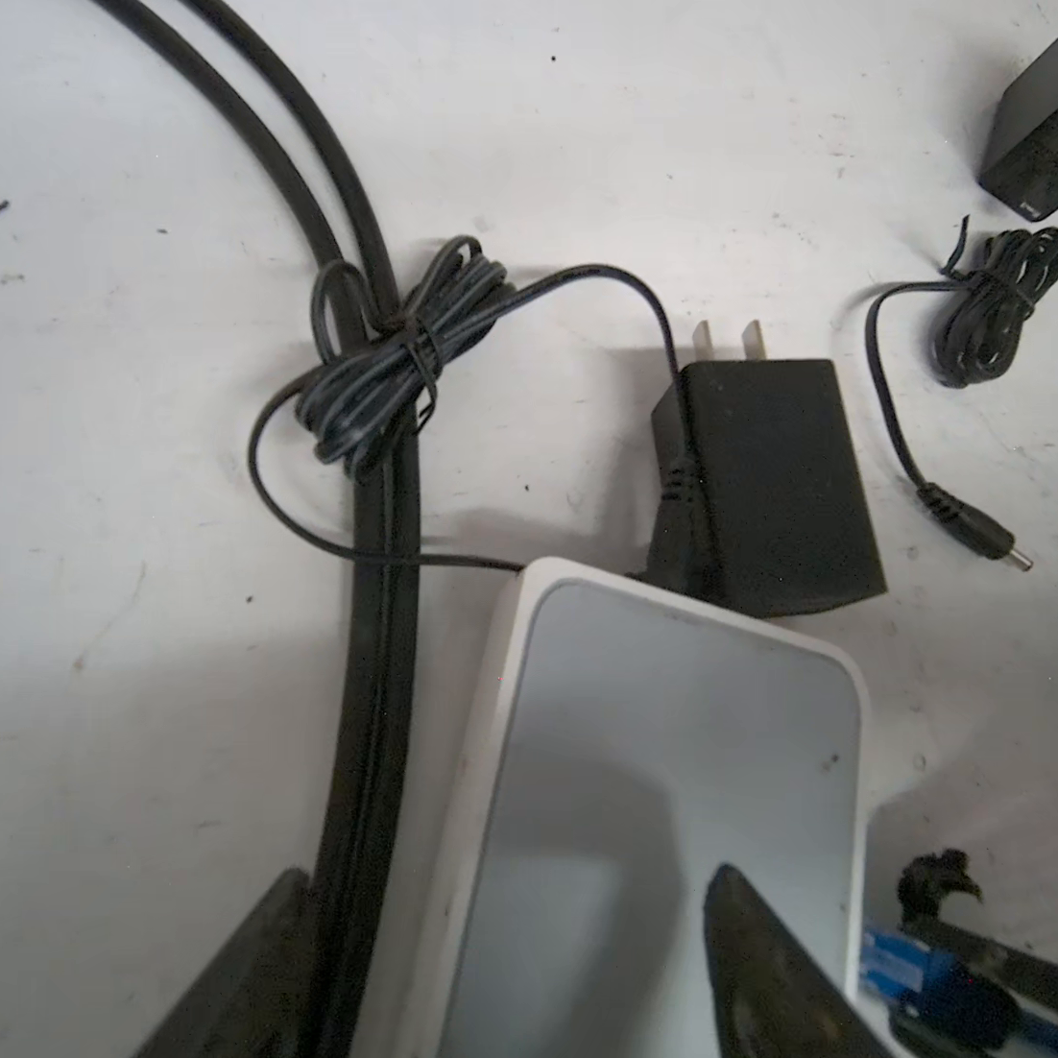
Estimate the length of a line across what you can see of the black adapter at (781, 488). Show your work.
Physical size ~ 4.2 cm
Opposite edges: (663, 488), (862, 488)
Size in pixels = 862 - 663 = 199 px
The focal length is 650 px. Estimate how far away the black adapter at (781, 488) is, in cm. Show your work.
Distance = focal length * physical size / size in pixels = 650 * 4.2 / 199 = 13.7 cm
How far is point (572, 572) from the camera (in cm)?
11.2
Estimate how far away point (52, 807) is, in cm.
10.8
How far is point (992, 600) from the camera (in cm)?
16.9
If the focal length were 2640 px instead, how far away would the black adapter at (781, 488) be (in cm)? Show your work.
Distance = focal length * physical size / size in pixels = 2640 * 4.2 / 199 = 55.7 cm
